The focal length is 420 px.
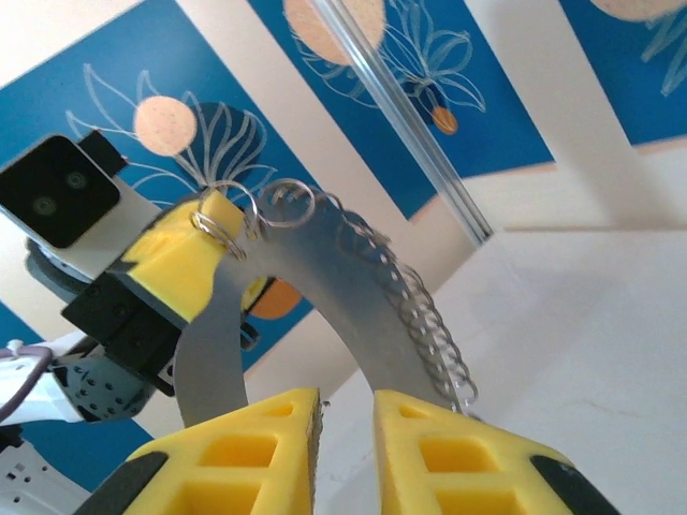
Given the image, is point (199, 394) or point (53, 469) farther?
point (53, 469)

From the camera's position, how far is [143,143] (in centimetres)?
72.2

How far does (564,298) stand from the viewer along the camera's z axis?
606 millimetres

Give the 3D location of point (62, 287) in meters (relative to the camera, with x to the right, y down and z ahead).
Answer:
(-0.178, 0.019, 0.268)

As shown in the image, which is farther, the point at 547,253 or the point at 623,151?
the point at 547,253

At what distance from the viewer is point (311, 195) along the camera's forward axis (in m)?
0.16

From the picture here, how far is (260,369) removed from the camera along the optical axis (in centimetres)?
80.3

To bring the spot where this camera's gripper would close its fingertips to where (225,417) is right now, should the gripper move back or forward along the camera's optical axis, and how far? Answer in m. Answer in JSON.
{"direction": "back", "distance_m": 0.018}

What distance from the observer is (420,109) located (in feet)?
2.78

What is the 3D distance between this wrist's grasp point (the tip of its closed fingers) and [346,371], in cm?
79.6

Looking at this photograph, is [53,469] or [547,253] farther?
[547,253]

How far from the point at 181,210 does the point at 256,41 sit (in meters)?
0.71

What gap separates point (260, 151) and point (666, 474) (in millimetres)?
721

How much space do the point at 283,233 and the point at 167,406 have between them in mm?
714

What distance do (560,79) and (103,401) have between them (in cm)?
64.2

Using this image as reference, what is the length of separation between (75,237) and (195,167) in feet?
1.95

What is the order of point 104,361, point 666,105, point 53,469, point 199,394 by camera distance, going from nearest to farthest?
point 199,394 → point 104,361 → point 53,469 → point 666,105

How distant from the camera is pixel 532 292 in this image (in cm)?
66.2

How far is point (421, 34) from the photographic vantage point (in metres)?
0.71

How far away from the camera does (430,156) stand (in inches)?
35.22

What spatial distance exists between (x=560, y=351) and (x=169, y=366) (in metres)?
0.49

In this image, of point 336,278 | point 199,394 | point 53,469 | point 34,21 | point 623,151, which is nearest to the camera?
point 199,394

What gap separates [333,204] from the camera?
162 millimetres

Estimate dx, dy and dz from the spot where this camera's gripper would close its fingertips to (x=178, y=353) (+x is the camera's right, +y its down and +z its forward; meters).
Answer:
(-0.052, -0.004, 0.037)

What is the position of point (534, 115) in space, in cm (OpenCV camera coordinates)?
(29.6, -21.8, 64.4)

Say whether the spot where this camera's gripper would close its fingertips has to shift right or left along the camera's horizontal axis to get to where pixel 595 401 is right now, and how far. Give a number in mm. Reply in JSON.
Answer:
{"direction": "right", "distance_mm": 269}

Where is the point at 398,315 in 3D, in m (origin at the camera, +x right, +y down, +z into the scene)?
(0.022, 0.022, 0.162)
